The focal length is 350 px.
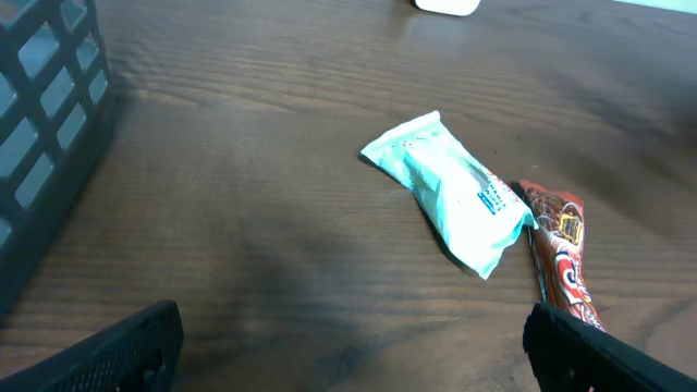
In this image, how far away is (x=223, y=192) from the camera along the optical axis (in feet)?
0.77

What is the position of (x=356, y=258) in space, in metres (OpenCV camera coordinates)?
(0.004, 0.040, 0.228)

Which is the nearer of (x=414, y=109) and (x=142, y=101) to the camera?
(x=142, y=101)

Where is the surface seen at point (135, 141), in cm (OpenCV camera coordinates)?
(-15.0, -3.9, 24.5)

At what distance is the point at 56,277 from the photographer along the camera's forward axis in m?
0.18

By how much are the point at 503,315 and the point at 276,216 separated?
0.16 m

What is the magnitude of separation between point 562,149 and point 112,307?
0.38 metres

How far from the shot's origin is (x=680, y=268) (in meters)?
0.28

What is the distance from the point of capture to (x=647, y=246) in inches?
11.25

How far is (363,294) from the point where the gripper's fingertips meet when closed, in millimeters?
122

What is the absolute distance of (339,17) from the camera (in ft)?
1.30

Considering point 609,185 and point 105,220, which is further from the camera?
point 609,185

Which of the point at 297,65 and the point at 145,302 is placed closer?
the point at 145,302

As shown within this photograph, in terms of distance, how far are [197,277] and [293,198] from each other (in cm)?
7.8

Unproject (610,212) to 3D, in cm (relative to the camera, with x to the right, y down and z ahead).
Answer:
(22.3, 1.4, 30.1)

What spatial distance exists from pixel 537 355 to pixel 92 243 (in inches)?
8.79

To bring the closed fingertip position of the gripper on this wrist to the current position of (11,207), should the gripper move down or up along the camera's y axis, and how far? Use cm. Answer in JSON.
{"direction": "up", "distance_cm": 2.9}

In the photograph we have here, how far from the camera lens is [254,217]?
230mm

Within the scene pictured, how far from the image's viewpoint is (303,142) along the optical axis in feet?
0.91

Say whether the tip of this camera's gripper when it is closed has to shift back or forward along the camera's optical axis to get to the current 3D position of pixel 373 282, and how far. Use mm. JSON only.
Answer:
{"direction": "forward", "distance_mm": 125}

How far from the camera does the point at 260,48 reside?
0.34 meters

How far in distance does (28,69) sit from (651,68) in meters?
0.67

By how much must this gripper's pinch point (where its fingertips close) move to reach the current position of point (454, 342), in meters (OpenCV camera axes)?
(0.063, 0.053, 0.113)

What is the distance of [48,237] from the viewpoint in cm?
19.2

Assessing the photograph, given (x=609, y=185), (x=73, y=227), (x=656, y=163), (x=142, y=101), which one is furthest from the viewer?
(x=656, y=163)

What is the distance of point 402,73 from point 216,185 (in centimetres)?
22.1

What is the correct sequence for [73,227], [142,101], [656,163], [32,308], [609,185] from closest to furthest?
[32,308]
[73,227]
[142,101]
[609,185]
[656,163]
